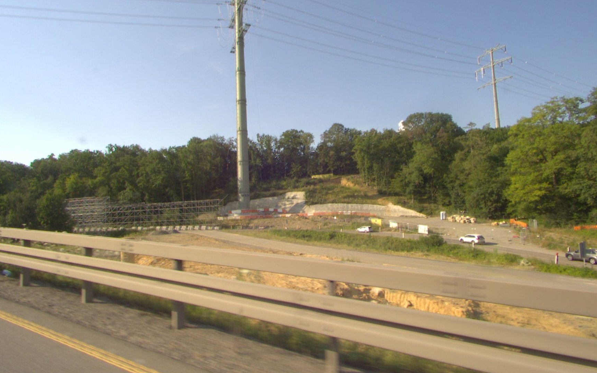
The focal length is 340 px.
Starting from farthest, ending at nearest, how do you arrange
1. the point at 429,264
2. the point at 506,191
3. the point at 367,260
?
1. the point at 506,191
2. the point at 367,260
3. the point at 429,264

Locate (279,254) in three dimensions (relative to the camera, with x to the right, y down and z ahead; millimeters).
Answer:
(-2873, 9617, 49507)

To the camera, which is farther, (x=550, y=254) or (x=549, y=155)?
(x=549, y=155)

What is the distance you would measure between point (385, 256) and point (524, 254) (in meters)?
20.3

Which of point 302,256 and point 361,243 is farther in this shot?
point 361,243

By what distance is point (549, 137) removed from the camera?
6638 cm

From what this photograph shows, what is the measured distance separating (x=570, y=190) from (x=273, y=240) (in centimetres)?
5548

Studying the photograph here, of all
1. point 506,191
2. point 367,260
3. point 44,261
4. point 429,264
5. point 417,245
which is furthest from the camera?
point 506,191

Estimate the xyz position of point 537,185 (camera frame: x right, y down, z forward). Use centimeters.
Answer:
(4594, -20, 6639)

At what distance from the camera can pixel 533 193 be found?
66425 mm

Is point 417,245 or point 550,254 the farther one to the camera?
point 417,245

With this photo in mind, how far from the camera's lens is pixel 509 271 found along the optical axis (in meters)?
38.2

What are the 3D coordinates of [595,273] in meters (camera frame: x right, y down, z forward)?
(30.47, 8.64, 35.40)

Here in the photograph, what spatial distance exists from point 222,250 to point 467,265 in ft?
111

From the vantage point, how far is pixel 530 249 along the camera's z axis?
53613mm

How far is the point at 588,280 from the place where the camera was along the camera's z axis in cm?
3443

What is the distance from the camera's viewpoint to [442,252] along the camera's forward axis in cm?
5602

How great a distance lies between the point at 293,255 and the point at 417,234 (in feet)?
134

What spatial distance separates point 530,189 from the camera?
66.4 metres

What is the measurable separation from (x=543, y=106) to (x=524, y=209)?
21229mm

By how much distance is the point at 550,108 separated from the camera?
6915cm

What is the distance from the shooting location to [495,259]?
4656 cm

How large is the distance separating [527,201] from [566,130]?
18.9m
